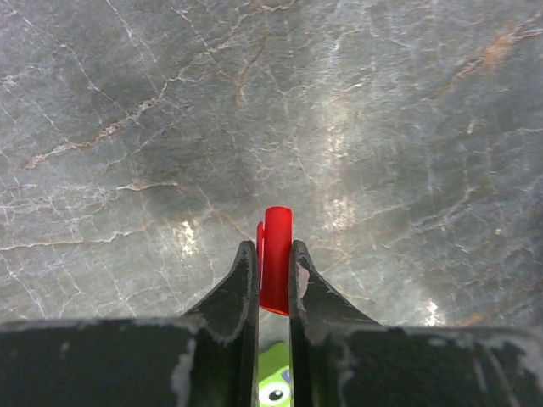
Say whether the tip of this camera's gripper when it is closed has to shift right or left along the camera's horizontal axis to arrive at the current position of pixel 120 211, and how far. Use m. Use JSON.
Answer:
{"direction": "left", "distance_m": 0.068}

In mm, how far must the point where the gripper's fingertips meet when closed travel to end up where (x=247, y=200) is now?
34

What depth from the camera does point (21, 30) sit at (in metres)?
0.131

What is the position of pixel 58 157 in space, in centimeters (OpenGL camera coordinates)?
(-8.6, 1.9, -14.9)

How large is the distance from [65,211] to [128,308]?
0.185ft

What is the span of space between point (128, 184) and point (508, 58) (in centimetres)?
18.7

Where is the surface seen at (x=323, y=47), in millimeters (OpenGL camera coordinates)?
(22, 66, -153)

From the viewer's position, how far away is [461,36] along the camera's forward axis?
164mm

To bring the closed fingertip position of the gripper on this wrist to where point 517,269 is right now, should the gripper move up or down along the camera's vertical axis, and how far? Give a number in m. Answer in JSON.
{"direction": "down", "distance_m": 0.023}

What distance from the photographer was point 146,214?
0.542ft

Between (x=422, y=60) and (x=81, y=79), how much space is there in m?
0.144

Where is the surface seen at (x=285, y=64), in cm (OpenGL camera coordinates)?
(0.6, 5.8, -15.3)

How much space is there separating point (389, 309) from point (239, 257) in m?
0.132

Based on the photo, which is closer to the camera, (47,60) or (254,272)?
(254,272)

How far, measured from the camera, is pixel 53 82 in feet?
0.455

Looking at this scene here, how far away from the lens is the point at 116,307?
180 mm

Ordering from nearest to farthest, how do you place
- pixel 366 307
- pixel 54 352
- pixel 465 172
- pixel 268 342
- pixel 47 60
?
1. pixel 54 352
2. pixel 268 342
3. pixel 47 60
4. pixel 465 172
5. pixel 366 307

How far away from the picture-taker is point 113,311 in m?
0.180

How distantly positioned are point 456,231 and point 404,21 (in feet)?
0.388

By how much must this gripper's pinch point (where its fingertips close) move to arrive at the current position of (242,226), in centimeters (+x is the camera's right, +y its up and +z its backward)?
(-1.6, 0.8, -2.8)

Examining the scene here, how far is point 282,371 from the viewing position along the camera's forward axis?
19.5cm

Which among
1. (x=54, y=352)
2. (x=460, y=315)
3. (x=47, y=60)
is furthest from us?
(x=460, y=315)

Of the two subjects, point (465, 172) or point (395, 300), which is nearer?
point (465, 172)

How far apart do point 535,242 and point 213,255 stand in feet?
0.654

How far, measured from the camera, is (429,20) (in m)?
0.158

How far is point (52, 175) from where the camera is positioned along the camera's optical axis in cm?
15.1
